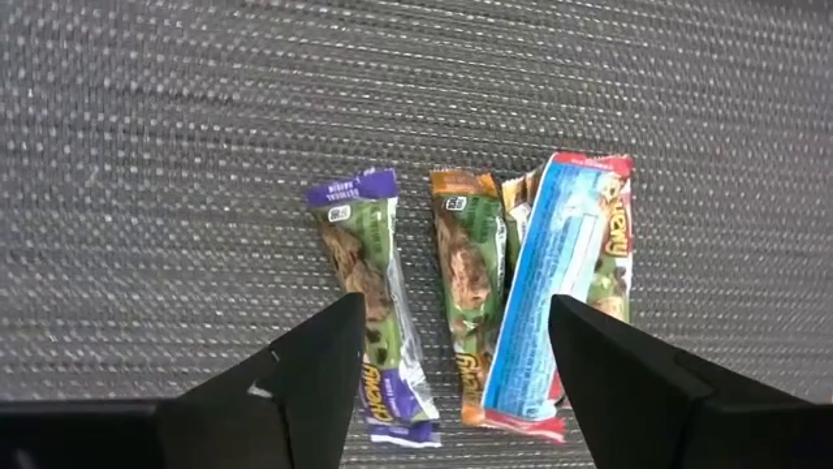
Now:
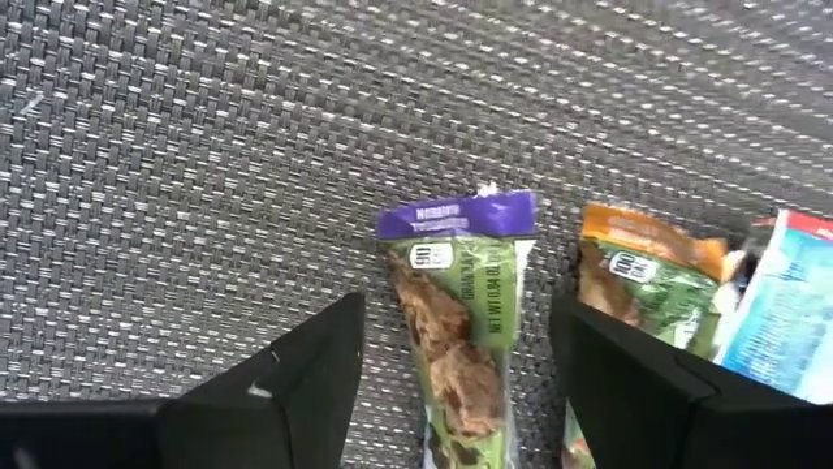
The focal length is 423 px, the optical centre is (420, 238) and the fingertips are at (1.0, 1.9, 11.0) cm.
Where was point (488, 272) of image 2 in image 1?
[371, 218]
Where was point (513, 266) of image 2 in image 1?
[385, 212]
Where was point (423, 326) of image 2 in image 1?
[338, 256]
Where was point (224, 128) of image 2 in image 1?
[200, 168]
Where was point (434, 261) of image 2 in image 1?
[341, 216]
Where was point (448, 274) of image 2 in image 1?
[349, 222]
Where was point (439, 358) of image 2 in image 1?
[349, 275]
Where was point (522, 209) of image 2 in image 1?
[389, 180]
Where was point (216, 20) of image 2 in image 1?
[186, 110]
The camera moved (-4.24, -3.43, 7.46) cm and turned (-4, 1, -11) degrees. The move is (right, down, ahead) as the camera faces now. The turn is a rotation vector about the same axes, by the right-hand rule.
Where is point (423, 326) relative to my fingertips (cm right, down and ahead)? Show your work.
Same point in image 1: (338, 256)
Lens distortion: small
Corrected for the turn = (338, 256) rotated by (4, -1, 11) degrees = (331, 210)
Shift in y = 210 - 326 = -116 px
Pixels from centre = 210 - 238 = -28 px
Depth = (focal length · move down - pixels from centre · move ahead) / shift = (423 · (-3.43) - (-28) · 7.46) / (-116) = (-1450.89 - (-208.88)) / (-116) = -1242.01 / (-116) = 10.7 cm
Right of the camera = (x - centre x) · depth / focal length = (423 - 420) · 10.7 / 423 = 0.1 cm
Down from the camera = (y - centre y) · depth / focal length = (326 - 238) · 10.7 / 423 = 2.2 cm
Offset = (right, down, depth) - fingertips = (0.1, 2.2, 10.7) - (1.0, 1.9, 11.0) = (-0.9, 0.3, -0.3) cm
Is that point where the fingertips would close? yes
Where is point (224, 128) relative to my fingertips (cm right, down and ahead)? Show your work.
Same point in image 1: (200, 168)
Lens distortion: small
Corrected for the turn = (200, 168) rotated by (4, -1, 11) degrees = (207, 94)
Shift in y = 94 - 128 = -34 px
Pixels from centre = 94 - 238 = -144 px
Depth = (focal length · move down - pixels from centre · move ahead) / shift = (423 · (-3.43) - (-144) · 7.46) / (-34) = (-1450.89 - (-1074.24)) / (-34) = -376.65 / (-34) = 11.1 cm
Right of the camera = (x - centre x) · depth / focal length = (224 - 420) · 11.1 / 423 = -5.1 cm
Down from the camera = (y - centre y) · depth / focal length = (128 - 238) · 11.1 / 423 = -2.9 cm
Offset = (right, down, depth) - fingertips = (-5.1, -2.9, 11.1) - (1.0, 1.9, 11.0) = (-6.1, -4.8, 0.1) cm
Is that point where the fingertips would close? no
